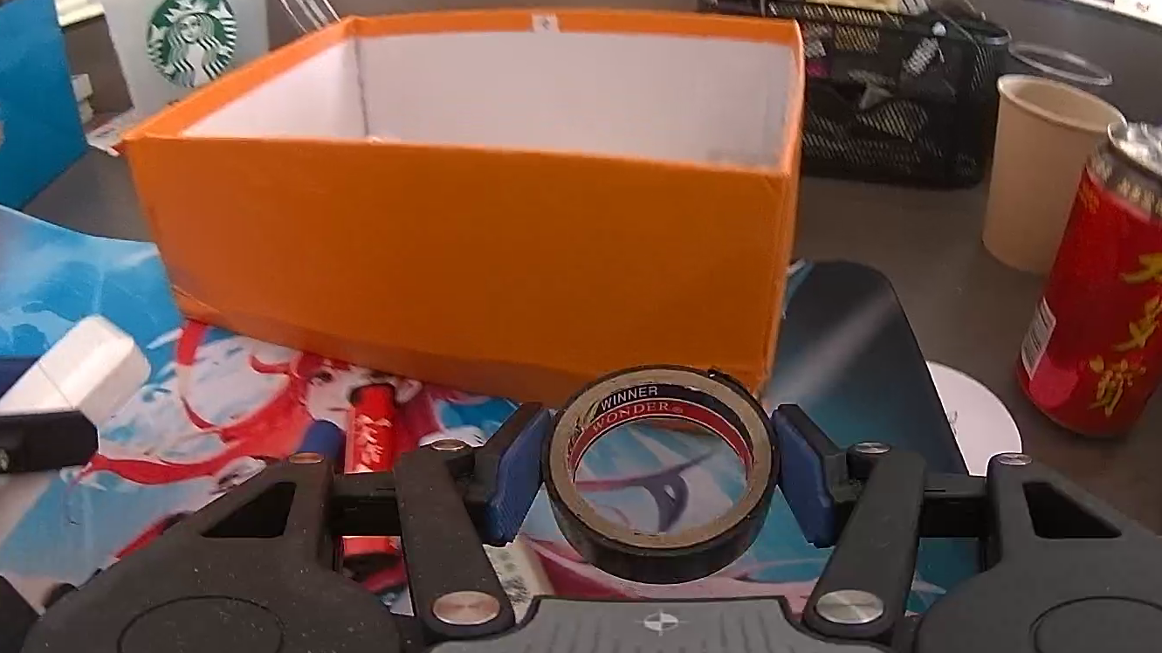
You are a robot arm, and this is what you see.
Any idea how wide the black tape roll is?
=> approximately 0.043 m
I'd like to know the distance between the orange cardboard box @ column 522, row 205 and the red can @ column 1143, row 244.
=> approximately 0.204 m
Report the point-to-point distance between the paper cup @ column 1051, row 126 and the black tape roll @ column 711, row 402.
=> approximately 0.249 m
